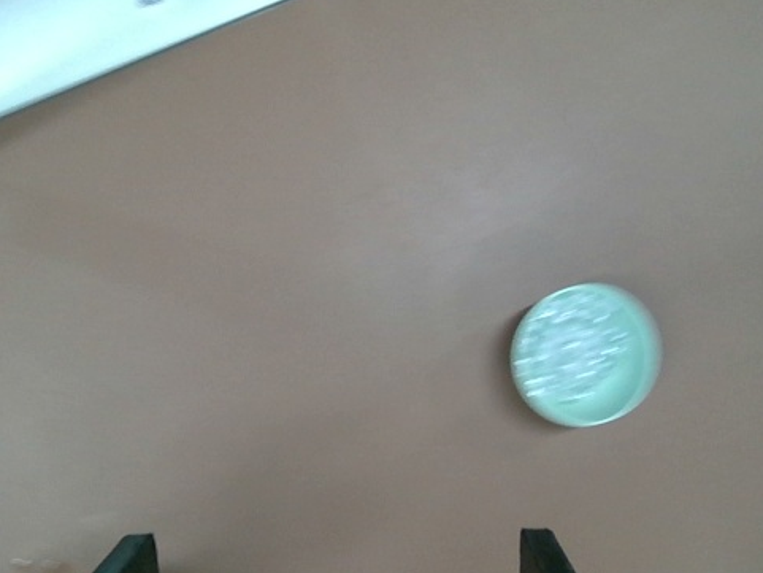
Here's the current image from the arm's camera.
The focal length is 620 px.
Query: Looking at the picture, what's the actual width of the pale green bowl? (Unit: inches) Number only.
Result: 5.6
